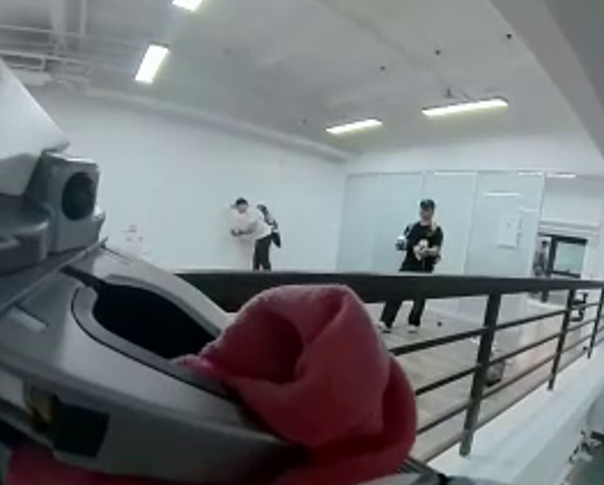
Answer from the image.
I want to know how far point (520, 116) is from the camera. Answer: 4312 mm.
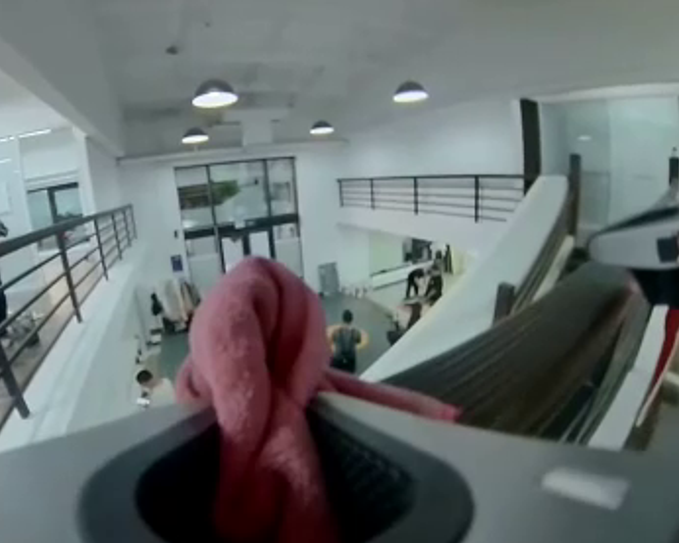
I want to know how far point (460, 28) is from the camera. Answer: 3875 mm.
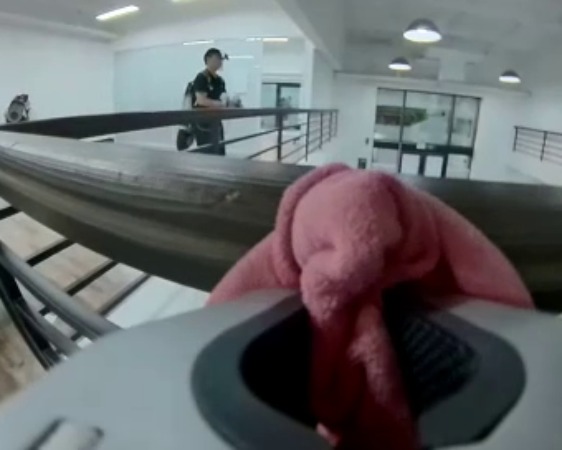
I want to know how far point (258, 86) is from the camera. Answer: 4222 mm.
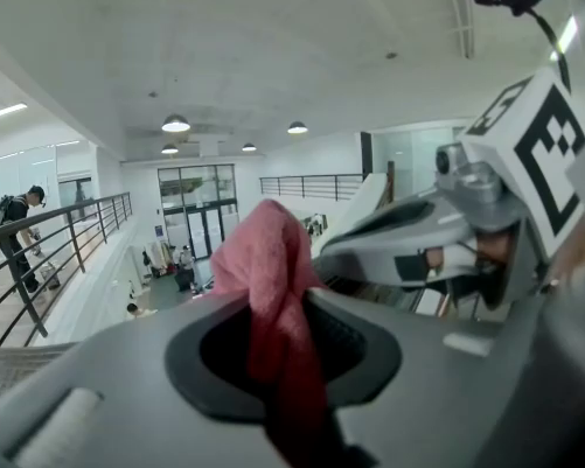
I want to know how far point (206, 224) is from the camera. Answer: 7306 mm.
